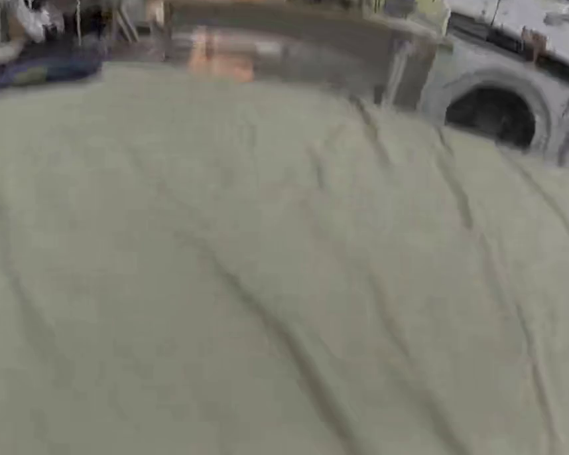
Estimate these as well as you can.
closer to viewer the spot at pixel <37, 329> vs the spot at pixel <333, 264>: The spot at pixel <37, 329>
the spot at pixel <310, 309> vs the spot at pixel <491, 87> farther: The spot at pixel <491, 87>
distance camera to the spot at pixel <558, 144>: 46.6 in
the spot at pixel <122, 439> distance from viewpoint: 6.7 in
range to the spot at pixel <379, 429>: 7.7 in
